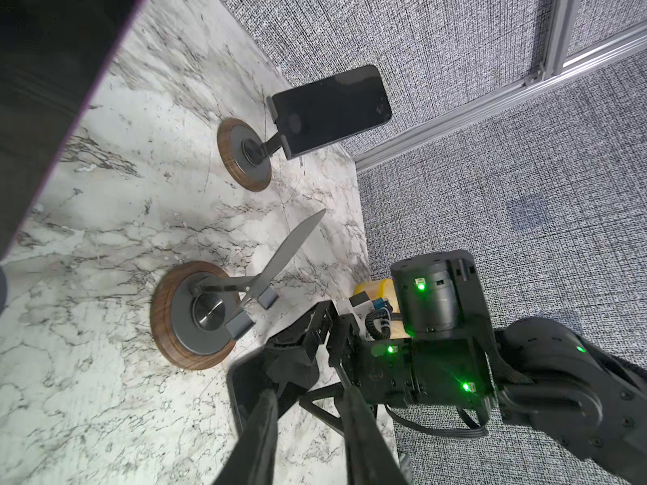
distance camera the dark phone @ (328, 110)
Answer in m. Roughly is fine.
approx. 0.32 meters
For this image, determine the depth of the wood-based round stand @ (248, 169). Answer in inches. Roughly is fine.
approx. 14 inches
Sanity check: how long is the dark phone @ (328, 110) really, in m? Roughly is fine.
approx. 0.14 meters
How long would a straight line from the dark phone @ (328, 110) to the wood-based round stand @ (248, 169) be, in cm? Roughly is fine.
approx. 12 centimeters
